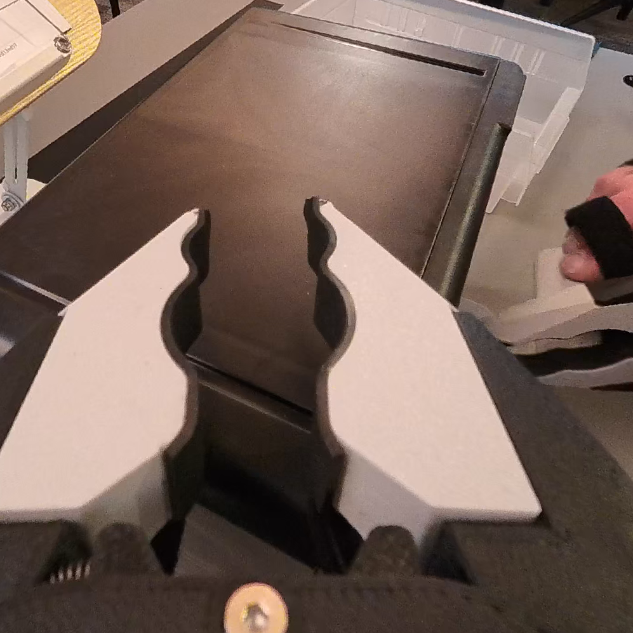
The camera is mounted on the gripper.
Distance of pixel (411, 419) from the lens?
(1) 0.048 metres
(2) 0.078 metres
2

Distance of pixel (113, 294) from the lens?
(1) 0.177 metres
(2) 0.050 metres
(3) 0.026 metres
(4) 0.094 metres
4

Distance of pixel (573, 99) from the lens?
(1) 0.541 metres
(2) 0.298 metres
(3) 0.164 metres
1

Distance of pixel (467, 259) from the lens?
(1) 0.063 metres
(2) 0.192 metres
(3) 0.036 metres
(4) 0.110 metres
2

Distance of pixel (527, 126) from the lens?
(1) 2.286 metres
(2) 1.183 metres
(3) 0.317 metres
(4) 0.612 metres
4

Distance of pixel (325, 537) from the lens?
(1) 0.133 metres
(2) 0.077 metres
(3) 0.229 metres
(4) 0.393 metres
1

